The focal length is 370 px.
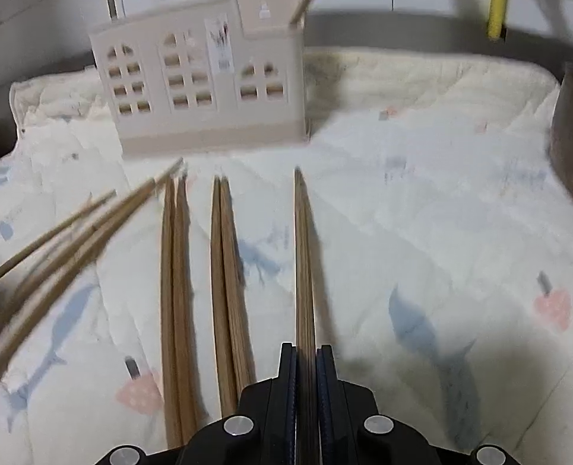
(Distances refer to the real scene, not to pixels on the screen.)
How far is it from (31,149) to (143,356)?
420 mm

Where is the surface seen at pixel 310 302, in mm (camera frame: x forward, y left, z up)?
(164, -11, -32)

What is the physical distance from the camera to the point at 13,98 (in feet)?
1.340

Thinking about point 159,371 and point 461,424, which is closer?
point 461,424

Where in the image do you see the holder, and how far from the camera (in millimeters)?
(202,80), 289 millimeters

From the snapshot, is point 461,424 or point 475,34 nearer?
point 461,424

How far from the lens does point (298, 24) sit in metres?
0.264

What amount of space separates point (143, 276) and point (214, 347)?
0.242ft

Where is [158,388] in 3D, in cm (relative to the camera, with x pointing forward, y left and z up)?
(14.7, 5.8, -6.9)

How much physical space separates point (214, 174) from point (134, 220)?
7.5cm

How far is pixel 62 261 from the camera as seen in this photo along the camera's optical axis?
22.8 cm

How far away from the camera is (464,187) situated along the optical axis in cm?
25.1

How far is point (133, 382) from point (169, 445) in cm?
4.0

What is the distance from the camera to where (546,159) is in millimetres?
284

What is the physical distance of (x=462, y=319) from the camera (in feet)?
0.525

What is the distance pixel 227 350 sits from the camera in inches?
6.20

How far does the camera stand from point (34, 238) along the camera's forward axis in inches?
10.16

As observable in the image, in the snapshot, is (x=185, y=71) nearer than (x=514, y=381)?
No
